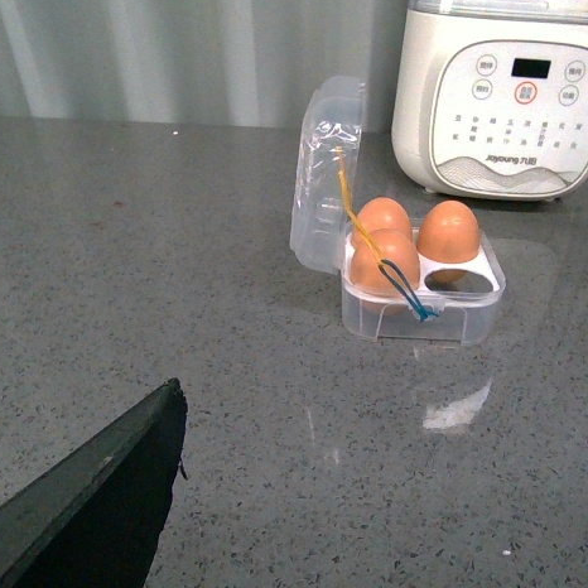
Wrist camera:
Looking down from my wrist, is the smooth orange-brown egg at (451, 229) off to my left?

No.

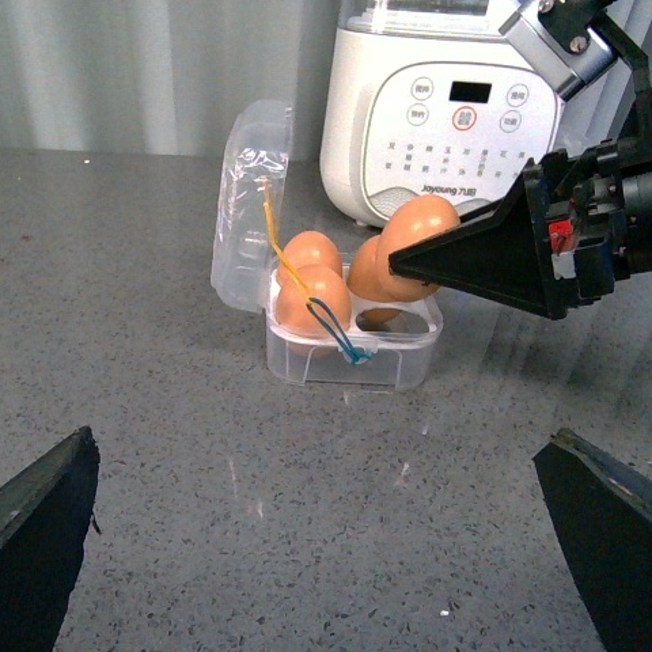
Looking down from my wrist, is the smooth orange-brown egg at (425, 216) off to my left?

No.

